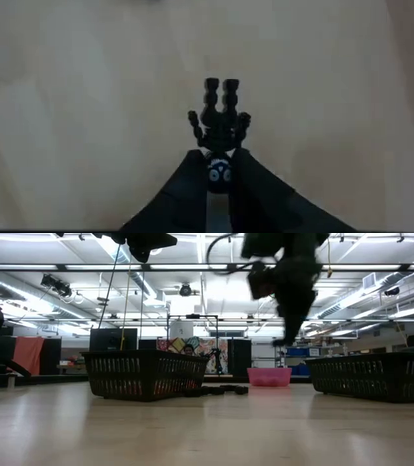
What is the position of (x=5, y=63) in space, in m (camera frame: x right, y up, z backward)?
(-0.120, 0.032, -0.184)

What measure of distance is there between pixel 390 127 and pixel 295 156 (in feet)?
0.169

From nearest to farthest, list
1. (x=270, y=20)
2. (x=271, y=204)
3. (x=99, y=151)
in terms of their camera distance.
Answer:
(x=271, y=204)
(x=270, y=20)
(x=99, y=151)

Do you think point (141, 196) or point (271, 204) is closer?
point (271, 204)

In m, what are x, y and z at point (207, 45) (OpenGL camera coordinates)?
(0.000, 0.038, -0.175)

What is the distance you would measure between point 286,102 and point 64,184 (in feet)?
0.468

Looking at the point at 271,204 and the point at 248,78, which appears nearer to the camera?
the point at 271,204

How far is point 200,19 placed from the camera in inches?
6.80

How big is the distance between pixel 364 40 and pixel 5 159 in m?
0.220

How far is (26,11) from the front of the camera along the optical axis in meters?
0.176

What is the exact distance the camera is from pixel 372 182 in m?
0.187

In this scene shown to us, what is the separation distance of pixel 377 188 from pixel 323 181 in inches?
1.15

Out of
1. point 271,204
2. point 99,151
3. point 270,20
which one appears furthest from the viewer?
point 99,151

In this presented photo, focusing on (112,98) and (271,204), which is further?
(112,98)

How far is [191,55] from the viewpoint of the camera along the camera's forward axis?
17.7 centimetres

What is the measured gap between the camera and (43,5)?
0.575ft

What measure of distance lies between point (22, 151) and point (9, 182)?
0.024 meters

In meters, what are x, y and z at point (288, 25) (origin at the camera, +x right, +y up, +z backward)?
(0.042, 0.047, -0.171)

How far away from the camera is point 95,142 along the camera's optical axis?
0.626 feet

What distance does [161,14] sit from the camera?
0.173 m

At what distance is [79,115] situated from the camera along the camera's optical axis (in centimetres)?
18.8

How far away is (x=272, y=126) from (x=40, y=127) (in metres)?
0.138

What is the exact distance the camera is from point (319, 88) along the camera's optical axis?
0.582ft
